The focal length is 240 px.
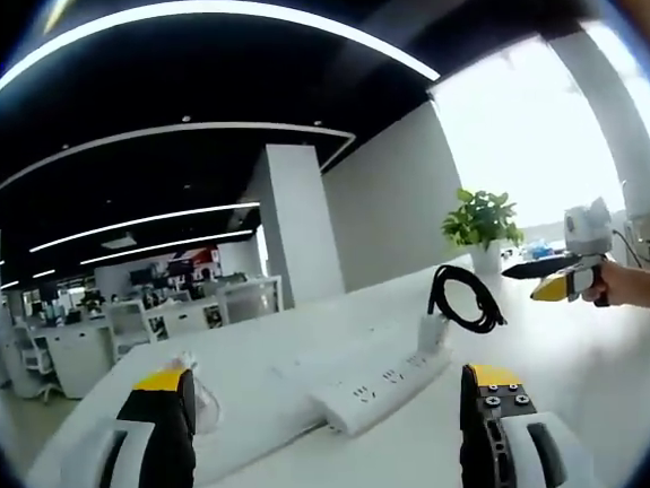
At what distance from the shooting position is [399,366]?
0.260m

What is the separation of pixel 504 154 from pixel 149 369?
2712mm

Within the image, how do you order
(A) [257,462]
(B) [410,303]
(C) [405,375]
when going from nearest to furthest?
(A) [257,462], (C) [405,375], (B) [410,303]

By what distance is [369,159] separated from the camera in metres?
3.138

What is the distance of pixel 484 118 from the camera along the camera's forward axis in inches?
68.22

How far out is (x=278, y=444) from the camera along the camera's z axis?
180 millimetres

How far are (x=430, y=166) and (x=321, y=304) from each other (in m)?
2.116

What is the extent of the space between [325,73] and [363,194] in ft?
5.922

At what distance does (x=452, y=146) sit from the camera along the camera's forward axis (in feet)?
6.846

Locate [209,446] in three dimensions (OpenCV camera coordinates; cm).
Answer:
(-12.9, 22.2, 16.9)

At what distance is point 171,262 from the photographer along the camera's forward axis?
4266 mm

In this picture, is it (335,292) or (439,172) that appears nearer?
(439,172)

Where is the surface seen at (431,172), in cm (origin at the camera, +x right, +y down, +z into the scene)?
(115.7, -79.9, 235.0)

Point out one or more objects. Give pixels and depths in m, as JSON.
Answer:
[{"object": "power strip", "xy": [384, 375], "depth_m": 0.247}]

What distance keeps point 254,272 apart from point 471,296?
193.11 inches

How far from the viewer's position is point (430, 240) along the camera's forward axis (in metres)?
2.493

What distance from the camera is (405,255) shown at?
9.332 feet

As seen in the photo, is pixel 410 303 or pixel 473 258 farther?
pixel 473 258
